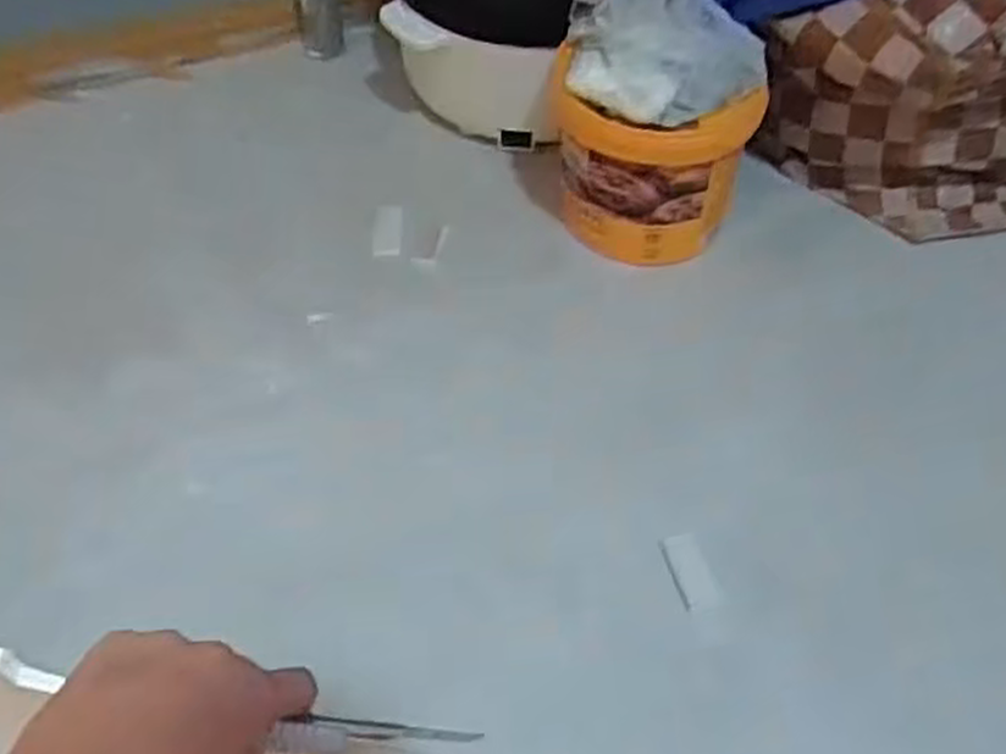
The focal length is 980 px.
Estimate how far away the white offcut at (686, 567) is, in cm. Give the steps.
Edges: (676, 535), (706, 609)
True size ≈ 5.8 cm
Size in the image = sqrt((706 - 676)^2 + (609 - 535)^2) = 80 px
Depth = focal length * true size / size in the image = 980 * 5.8 / 80 = 71.0 cm
